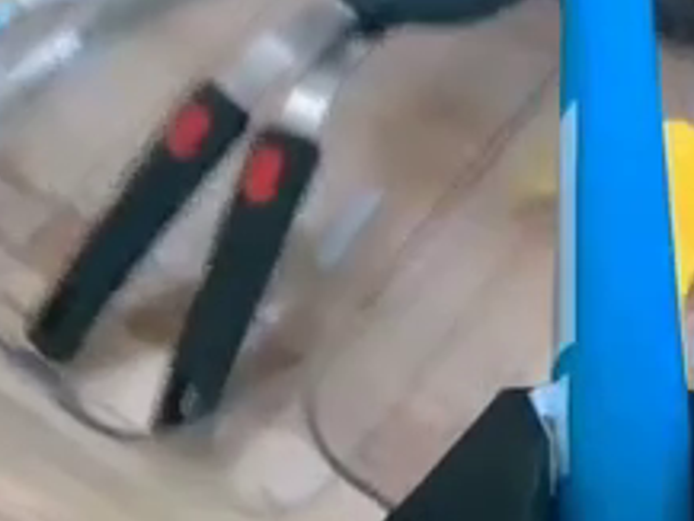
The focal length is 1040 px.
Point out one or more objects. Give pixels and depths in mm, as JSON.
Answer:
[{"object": "blue spoon", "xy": [596, 62], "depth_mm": 113}]

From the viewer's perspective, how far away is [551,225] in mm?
397

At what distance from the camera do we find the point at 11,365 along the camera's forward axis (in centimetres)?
42.0

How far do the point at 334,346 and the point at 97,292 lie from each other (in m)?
0.087

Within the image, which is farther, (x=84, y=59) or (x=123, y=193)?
(x=84, y=59)

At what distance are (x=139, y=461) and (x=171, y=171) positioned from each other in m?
0.105

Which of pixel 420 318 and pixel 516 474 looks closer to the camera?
pixel 516 474

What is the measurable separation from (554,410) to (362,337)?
0.300 meters

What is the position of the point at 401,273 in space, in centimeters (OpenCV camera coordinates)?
(2.2, 0.5, 40.2)

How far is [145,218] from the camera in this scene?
38.5 centimetres

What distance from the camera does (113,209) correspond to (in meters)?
0.389

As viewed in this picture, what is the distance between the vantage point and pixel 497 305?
0.386 meters

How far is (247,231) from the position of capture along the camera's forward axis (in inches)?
14.42

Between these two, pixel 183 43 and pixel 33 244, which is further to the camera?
pixel 183 43

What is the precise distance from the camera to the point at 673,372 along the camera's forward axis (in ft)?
0.295

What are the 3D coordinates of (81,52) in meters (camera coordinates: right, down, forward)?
(-0.118, -0.095, 0.495)

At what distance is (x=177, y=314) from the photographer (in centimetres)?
41.3

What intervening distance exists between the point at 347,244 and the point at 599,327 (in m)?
0.321
